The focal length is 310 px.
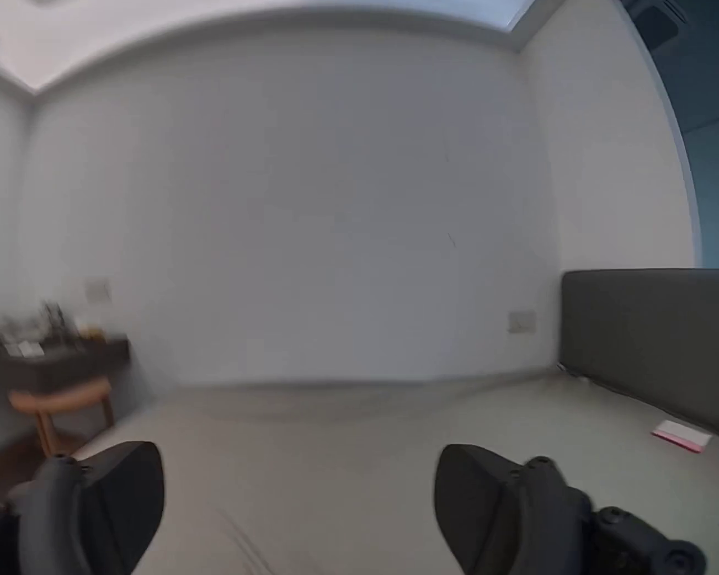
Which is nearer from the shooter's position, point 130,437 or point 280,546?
point 280,546

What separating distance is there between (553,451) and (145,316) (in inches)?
69.31

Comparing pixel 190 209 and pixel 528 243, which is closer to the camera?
pixel 190 209

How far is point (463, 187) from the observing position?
1.472m

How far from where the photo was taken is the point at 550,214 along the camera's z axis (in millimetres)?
1536

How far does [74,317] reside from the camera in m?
1.236

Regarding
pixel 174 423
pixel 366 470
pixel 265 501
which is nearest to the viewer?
pixel 265 501

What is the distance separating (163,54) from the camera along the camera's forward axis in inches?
49.00

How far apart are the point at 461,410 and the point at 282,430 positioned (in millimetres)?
662

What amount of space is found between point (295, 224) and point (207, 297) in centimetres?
53.1

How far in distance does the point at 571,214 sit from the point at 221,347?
1900 millimetres

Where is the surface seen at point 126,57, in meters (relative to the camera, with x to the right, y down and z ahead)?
(-1.251, -1.387, 1.138)

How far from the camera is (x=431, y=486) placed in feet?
2.128

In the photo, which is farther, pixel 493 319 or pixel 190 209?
pixel 493 319

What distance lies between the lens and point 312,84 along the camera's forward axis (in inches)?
53.86

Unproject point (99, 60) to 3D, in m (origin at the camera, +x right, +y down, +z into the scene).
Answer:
(-1.404, -1.382, 1.059)

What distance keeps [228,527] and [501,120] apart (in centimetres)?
204.0

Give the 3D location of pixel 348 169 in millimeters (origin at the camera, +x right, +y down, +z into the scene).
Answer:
(-38, -550, 1401)

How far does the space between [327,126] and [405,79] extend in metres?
0.521

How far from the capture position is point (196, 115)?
4.253 ft

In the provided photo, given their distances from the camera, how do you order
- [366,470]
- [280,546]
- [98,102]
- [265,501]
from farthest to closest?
1. [98,102]
2. [366,470]
3. [265,501]
4. [280,546]

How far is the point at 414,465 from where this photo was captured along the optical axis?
0.754 meters

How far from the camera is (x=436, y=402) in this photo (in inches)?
47.64
